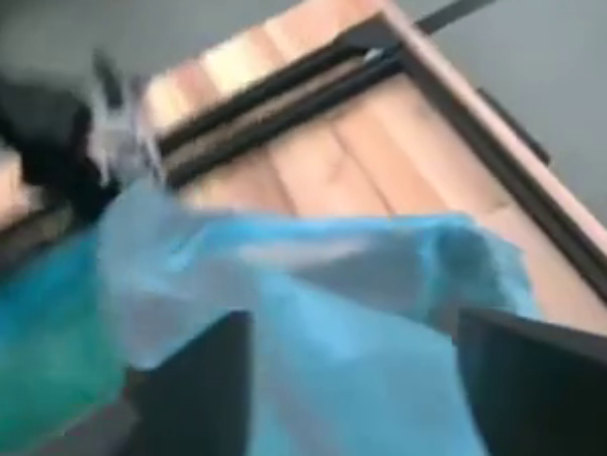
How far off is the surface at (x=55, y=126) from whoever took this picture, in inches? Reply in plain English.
The surface at (x=55, y=126) lies at roughly 23.1in from the camera.
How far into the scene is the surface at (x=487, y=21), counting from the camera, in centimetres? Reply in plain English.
In camera coordinates, the surface at (x=487, y=21) has a depth of 178.9cm.
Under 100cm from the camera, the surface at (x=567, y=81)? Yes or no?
No.
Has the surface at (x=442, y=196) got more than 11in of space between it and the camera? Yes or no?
Yes.
